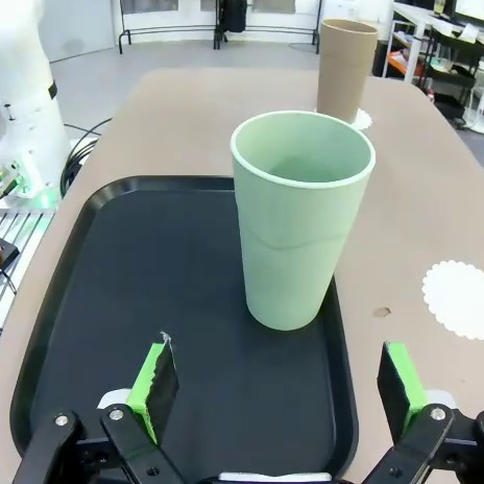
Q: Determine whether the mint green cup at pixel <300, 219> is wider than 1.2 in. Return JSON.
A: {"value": true}
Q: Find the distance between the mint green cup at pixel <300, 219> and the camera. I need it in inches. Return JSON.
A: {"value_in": 8.2}
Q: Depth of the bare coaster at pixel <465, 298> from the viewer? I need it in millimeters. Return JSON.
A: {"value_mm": 346}
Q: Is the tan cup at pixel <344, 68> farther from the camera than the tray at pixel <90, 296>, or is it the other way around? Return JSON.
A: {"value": "tan cup"}
